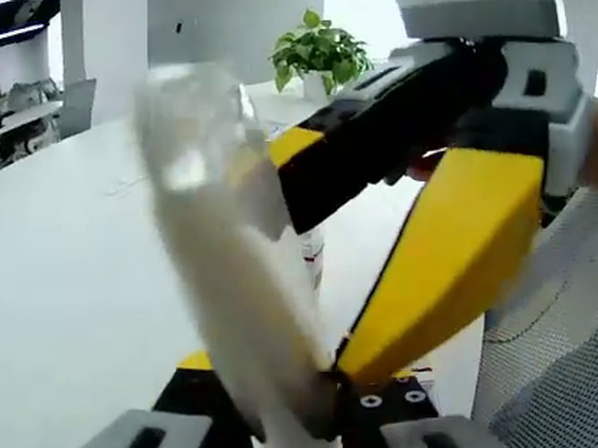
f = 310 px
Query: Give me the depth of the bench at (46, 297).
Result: 25.3 centimeters
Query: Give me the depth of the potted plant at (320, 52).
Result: 96.9 centimeters
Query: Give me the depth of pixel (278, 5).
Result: 237.0 centimeters
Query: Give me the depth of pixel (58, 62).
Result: 290.0 centimeters
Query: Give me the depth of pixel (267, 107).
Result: 102.1 centimeters
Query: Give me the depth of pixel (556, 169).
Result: 4.7 centimeters
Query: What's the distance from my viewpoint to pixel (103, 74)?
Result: 215.7 centimeters
